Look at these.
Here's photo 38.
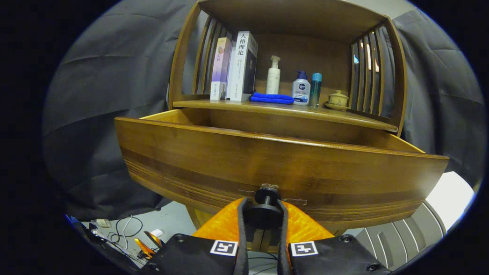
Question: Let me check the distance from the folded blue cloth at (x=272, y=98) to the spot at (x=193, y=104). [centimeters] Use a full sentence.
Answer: The folded blue cloth at (x=272, y=98) and the spot at (x=193, y=104) are 23cm apart.

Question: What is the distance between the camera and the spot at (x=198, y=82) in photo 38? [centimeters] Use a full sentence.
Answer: The range from the camera to the spot at (x=198, y=82) in photo 38 is 46cm.

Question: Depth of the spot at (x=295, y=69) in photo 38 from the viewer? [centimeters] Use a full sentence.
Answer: As far as I can tell, the spot at (x=295, y=69) in photo 38 is 54cm from the camera.

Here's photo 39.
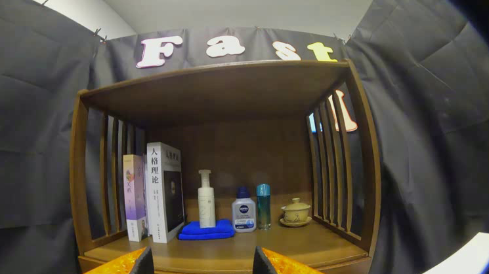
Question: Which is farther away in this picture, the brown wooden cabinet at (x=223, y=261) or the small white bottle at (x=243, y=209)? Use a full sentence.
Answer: Of the brown wooden cabinet at (x=223, y=261) and the small white bottle at (x=243, y=209), the more remote from the camera is the small white bottle.

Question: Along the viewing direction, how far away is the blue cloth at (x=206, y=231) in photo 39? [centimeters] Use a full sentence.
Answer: In camera coordinates, the blue cloth at (x=206, y=231) in photo 39 has a depth of 44cm.

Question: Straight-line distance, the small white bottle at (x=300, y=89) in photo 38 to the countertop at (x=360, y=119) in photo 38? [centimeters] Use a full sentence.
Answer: The actual distance between the small white bottle at (x=300, y=89) in photo 38 and the countertop at (x=360, y=119) in photo 38 is close to 24cm.

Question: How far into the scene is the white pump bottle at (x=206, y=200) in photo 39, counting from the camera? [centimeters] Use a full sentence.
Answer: The scene depth at the white pump bottle at (x=206, y=200) in photo 39 is 52cm.

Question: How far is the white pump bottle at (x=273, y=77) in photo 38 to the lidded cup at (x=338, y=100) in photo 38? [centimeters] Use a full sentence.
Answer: As the crow flies, the white pump bottle at (x=273, y=77) in photo 38 to the lidded cup at (x=338, y=100) in photo 38 is 24cm.

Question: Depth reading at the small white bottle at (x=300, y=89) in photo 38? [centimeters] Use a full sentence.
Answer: From the lens, the small white bottle at (x=300, y=89) in photo 38 is about 45cm away.

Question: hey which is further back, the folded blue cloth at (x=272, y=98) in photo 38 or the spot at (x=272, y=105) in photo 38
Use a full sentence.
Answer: Between the folded blue cloth at (x=272, y=98) in photo 38 and the spot at (x=272, y=105) in photo 38, the object deeper in the scene is the folded blue cloth at (x=272, y=98) in photo 38.

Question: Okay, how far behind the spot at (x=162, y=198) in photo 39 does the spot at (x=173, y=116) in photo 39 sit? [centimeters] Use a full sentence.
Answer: The camera's distance to the spot at (x=173, y=116) in photo 39 is greater than its distance to the spot at (x=162, y=198) in photo 39 by 15cm.

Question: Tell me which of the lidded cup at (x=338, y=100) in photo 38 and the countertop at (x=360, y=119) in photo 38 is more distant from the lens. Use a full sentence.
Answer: Of the lidded cup at (x=338, y=100) in photo 38 and the countertop at (x=360, y=119) in photo 38, the camera is farther from the lidded cup.

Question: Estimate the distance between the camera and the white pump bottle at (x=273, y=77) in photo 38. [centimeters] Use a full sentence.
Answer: The depth of the white pump bottle at (x=273, y=77) in photo 38 is 47cm.

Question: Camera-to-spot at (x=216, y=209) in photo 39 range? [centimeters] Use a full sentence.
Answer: The depth of the spot at (x=216, y=209) in photo 39 is 60cm.

